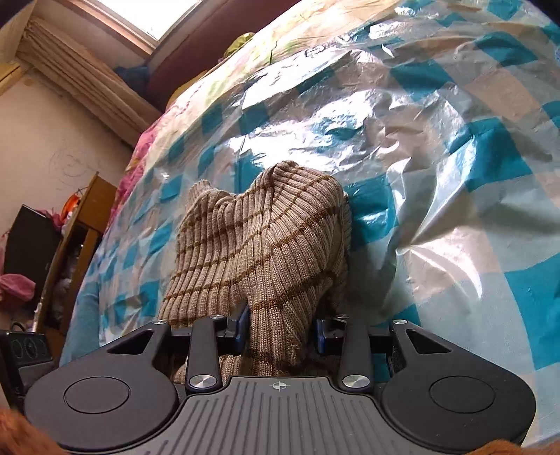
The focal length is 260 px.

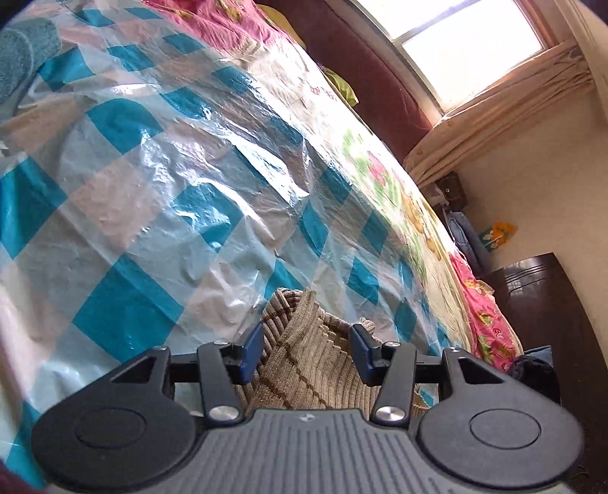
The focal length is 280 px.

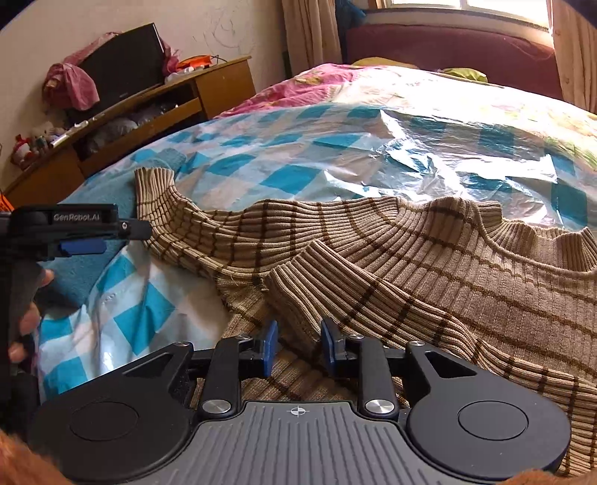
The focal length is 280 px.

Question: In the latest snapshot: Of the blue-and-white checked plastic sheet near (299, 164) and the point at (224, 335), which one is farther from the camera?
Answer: blue-and-white checked plastic sheet near (299, 164)

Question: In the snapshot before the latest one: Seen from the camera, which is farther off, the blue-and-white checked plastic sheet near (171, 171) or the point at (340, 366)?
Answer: point at (340, 366)

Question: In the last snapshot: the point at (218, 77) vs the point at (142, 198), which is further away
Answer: point at (218, 77)

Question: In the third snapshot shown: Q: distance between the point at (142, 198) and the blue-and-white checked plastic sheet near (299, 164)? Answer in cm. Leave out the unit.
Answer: 23.2

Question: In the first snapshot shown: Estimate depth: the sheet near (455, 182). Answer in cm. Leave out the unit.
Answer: 13.9

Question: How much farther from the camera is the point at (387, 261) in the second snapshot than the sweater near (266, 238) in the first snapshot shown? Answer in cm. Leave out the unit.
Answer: 32.4

